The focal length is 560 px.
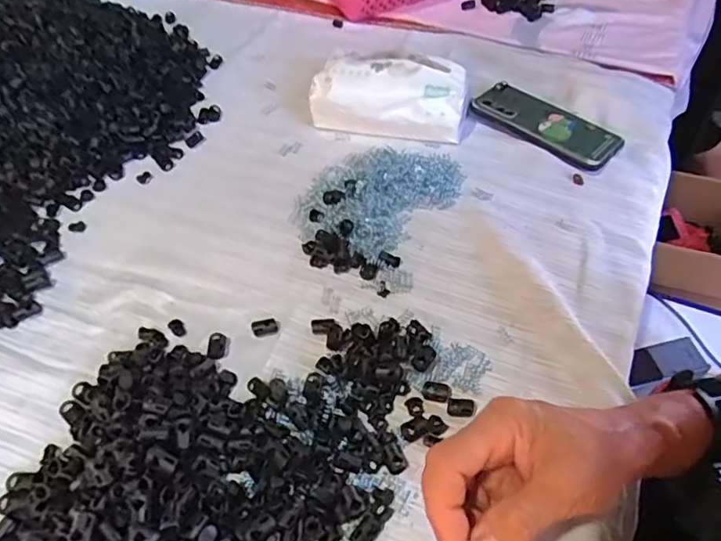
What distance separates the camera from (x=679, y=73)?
0.683 meters

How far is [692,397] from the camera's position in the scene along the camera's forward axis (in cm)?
31.6

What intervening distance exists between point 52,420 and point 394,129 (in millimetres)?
406

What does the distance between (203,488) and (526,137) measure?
44.6 cm

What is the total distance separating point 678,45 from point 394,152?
17.73 inches

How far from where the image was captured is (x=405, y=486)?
1.267 feet

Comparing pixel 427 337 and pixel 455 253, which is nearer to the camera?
pixel 427 337

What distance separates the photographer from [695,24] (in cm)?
75.0

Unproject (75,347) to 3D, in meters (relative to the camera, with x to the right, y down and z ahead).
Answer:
(-0.233, 0.063, 0.481)

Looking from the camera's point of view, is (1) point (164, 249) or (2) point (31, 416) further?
(1) point (164, 249)

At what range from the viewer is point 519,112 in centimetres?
60.3

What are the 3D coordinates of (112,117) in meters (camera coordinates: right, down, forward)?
(-0.265, -0.165, 0.618)

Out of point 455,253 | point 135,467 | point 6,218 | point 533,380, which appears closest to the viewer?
point 135,467

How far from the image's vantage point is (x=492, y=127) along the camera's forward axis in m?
0.603

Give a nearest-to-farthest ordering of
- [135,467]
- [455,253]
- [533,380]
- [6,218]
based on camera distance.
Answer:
1. [135,467]
2. [533,380]
3. [455,253]
4. [6,218]

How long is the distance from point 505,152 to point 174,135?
364 millimetres

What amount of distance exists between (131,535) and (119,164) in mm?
391

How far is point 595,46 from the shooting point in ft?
2.289

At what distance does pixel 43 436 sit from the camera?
438mm

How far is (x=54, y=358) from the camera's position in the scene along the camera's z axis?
1.565ft

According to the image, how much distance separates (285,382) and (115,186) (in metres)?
0.303

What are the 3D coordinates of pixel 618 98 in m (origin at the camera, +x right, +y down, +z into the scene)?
(0.292, -0.195, 0.607)
